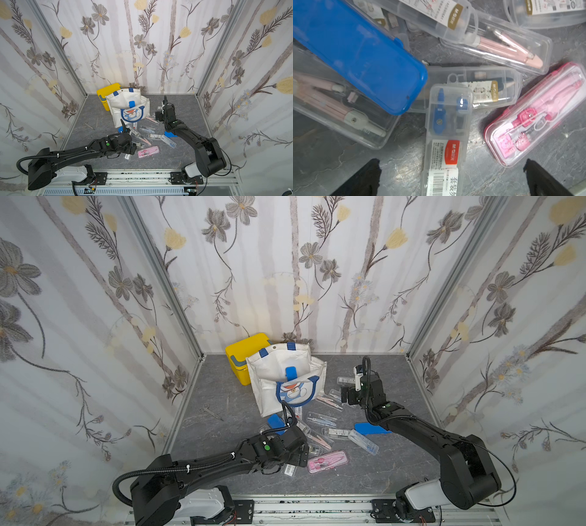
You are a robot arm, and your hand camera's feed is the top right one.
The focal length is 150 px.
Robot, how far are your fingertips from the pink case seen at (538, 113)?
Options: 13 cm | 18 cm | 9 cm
13 cm

